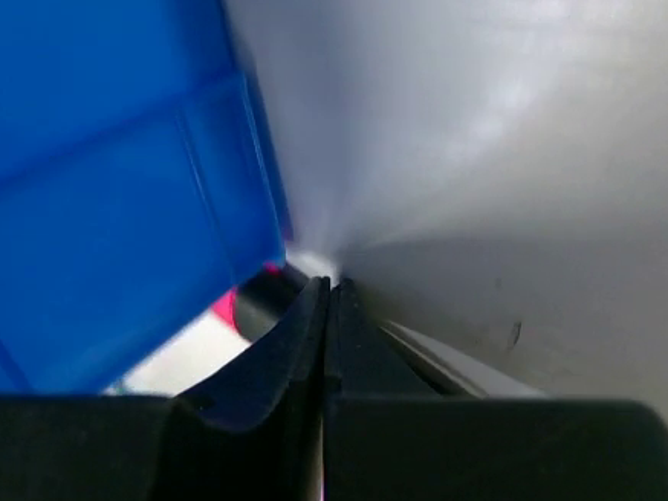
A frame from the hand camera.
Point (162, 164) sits 12 cm from the camera.
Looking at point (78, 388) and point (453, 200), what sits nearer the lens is point (453, 200).
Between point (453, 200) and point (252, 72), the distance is 5 cm.
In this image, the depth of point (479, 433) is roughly 3 cm.
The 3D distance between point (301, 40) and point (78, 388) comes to 8 cm.
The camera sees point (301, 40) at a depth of 10 cm.
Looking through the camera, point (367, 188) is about 12 cm away.
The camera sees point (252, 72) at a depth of 12 cm.
